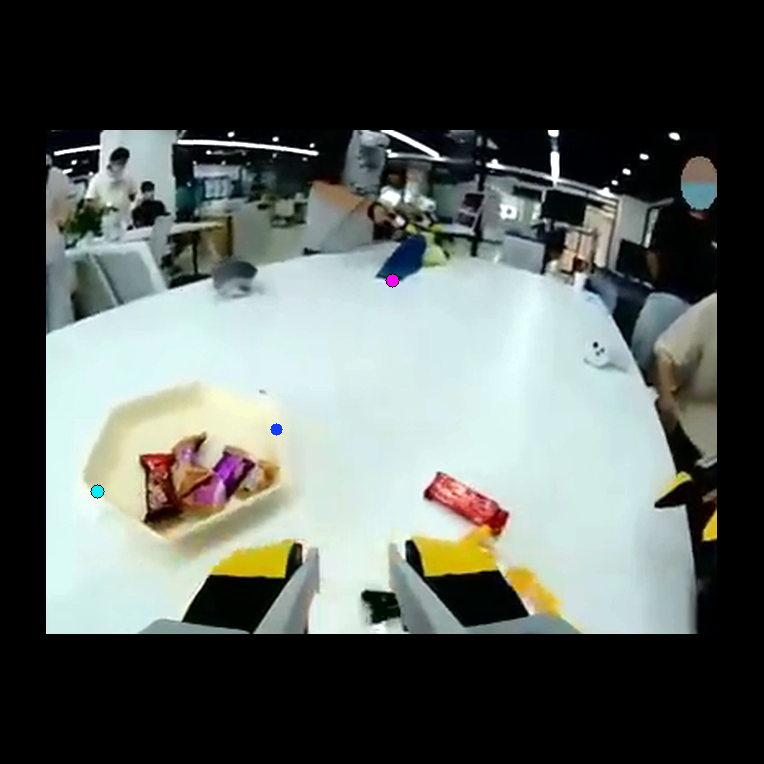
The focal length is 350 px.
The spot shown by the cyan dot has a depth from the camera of 21 cm.
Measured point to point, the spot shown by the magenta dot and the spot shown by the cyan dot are 95 cm apart.
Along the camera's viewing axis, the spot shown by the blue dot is 34 cm out.
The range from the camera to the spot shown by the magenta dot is 103 cm.
